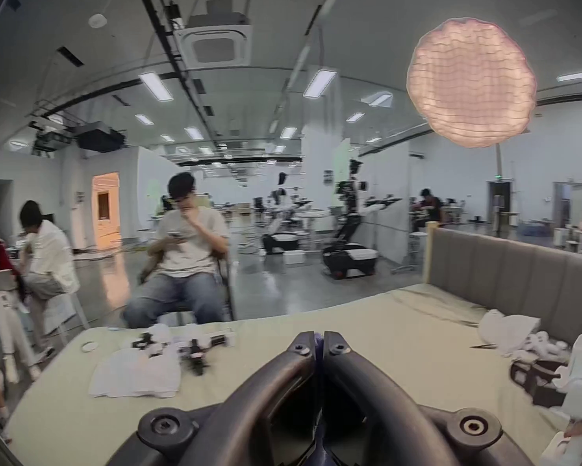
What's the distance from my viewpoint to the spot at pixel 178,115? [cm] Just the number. 605.4
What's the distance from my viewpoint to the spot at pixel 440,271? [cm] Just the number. 107.3
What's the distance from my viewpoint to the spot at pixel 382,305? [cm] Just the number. 102.1
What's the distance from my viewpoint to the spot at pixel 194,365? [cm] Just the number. 65.1
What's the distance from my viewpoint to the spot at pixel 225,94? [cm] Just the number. 620.9
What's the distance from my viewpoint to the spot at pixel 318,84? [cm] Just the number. 389.2
